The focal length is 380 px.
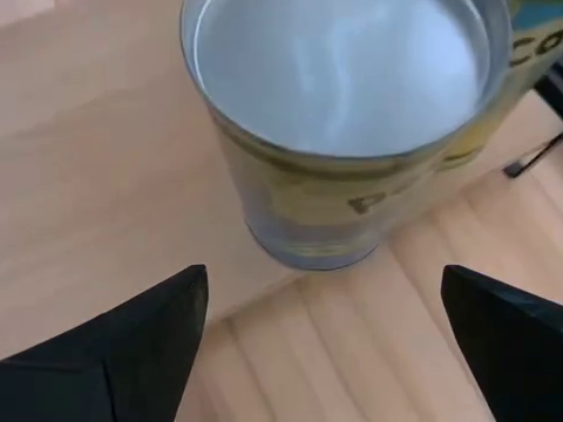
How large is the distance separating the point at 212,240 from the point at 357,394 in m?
0.10

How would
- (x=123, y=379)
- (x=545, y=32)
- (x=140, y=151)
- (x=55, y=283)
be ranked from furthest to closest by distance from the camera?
(x=140, y=151) → (x=55, y=283) → (x=545, y=32) → (x=123, y=379)

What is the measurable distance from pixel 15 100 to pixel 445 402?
10.22 inches

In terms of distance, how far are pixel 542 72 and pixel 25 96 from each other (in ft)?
0.75

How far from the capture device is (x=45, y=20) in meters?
0.21

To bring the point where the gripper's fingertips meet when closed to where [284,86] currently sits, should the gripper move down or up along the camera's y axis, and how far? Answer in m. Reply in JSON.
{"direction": "up", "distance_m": 0.045}

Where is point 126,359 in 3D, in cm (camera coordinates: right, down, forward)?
(-2.6, 2.5, 6.5)

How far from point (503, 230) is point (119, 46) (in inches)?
9.17

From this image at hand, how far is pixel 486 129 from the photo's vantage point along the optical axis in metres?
0.14

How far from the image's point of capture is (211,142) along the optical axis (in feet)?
0.60

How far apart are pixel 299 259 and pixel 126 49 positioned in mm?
149

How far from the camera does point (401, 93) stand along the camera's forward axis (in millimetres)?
80

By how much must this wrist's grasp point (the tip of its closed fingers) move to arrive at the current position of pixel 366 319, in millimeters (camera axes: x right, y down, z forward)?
(29, 36, 83)

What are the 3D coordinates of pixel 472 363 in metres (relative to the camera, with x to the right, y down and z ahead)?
(0.047, 0.038, 0.092)

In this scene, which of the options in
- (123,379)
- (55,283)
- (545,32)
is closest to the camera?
(123,379)

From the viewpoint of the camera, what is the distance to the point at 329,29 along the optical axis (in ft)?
0.27

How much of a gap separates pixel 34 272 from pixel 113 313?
4.48 inches

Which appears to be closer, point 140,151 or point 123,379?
point 123,379

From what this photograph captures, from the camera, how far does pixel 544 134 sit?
0.18 meters

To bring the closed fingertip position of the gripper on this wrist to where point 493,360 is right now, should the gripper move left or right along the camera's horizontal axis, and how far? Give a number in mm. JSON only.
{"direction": "right", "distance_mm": 33}

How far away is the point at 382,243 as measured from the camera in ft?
0.68

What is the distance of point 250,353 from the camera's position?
0.618 feet

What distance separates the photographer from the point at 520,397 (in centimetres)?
7.5

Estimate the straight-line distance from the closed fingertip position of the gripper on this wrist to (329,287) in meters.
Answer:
0.09

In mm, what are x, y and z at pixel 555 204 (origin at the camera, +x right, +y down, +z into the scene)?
(156, -4, 210)

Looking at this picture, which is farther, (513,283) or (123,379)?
(513,283)

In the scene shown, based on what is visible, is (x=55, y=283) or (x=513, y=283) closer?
(x=55, y=283)
